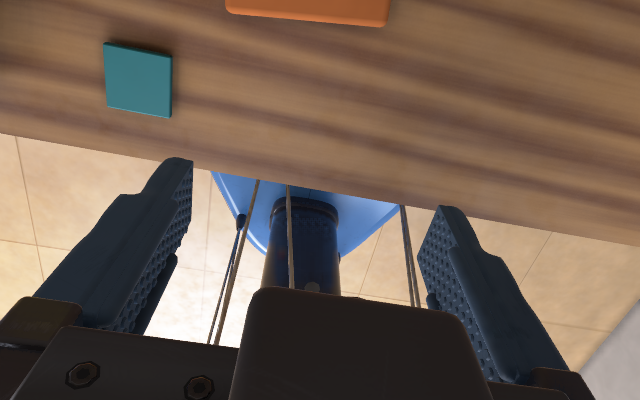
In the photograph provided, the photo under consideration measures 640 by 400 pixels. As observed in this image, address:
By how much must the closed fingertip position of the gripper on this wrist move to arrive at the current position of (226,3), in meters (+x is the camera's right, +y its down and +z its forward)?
(-0.070, -0.158, 0.149)

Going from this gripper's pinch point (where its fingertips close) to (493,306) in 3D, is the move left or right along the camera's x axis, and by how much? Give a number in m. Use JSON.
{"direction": "right", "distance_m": 0.051}

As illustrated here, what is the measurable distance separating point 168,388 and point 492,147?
398 millimetres

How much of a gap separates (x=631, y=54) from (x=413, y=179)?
219 millimetres

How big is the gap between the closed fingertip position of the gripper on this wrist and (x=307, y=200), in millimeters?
849

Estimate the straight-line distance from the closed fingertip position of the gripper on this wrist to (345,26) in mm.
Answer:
240

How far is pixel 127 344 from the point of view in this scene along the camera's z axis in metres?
0.07

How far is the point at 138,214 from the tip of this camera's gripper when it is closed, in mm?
67

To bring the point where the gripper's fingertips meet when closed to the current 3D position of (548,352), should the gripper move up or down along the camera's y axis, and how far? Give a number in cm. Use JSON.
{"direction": "down", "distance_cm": 3.3}

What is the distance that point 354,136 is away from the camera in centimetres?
39.1

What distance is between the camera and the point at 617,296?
61.58 inches

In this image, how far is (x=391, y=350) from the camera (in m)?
0.05

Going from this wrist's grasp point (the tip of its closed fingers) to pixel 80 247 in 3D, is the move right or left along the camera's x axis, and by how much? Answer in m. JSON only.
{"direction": "left", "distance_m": 0.056}

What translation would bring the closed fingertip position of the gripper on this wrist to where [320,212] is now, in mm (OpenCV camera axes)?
(4, 26, 827)

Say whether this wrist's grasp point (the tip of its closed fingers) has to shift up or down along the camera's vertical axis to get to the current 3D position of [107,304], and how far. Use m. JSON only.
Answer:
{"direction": "down", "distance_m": 0.018}

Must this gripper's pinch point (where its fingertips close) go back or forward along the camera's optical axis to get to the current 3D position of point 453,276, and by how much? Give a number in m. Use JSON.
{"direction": "back", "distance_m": 0.025}

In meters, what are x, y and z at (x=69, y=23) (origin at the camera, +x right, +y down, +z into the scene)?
(-0.214, -0.151, 0.338)

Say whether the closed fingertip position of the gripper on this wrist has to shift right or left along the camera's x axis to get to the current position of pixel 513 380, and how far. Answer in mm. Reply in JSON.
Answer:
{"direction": "right", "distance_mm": 49}

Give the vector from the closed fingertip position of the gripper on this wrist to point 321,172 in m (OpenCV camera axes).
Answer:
(0.004, -0.034, 0.253)

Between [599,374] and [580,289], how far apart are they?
0.46m
